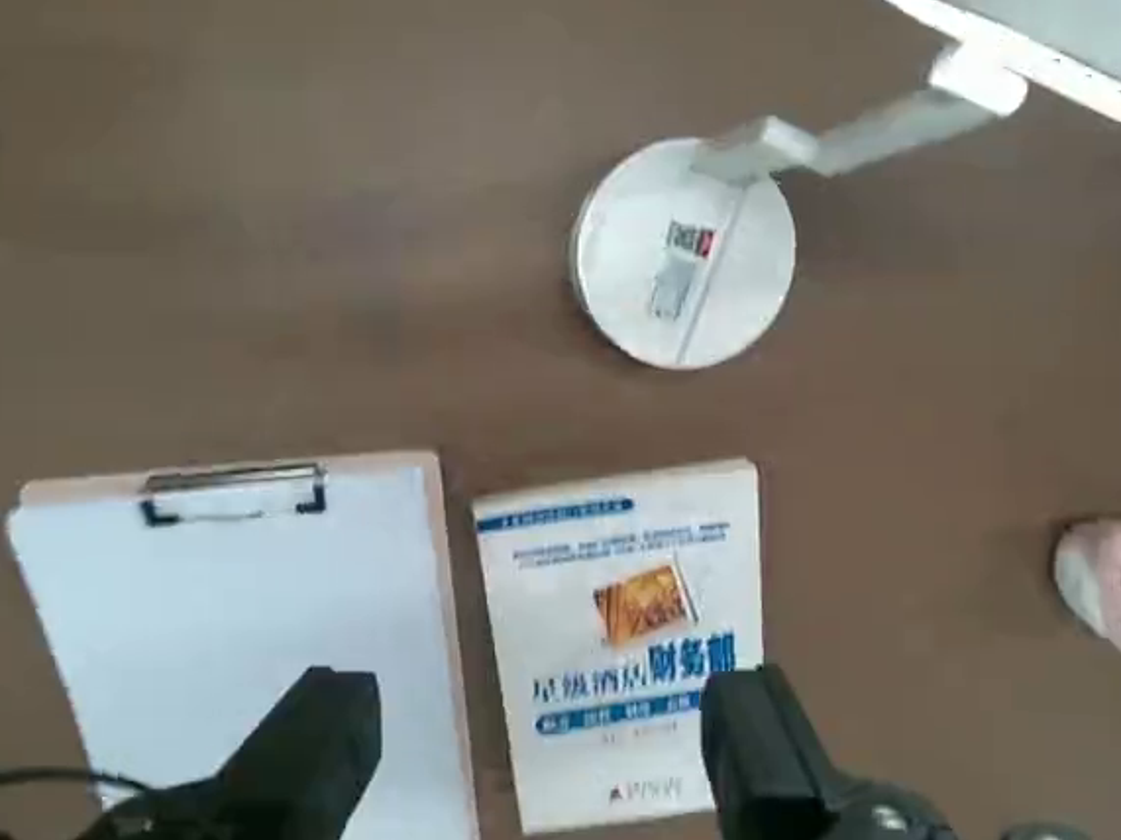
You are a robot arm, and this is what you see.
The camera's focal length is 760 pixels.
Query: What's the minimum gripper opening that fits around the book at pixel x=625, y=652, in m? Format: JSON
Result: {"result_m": 0.170}
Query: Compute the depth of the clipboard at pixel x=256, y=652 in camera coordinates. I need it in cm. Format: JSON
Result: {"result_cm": 44.5}
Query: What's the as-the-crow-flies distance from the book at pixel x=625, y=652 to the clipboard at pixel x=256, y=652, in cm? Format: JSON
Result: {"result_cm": 22.1}
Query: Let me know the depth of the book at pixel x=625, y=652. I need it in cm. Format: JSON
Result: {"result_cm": 47.7}
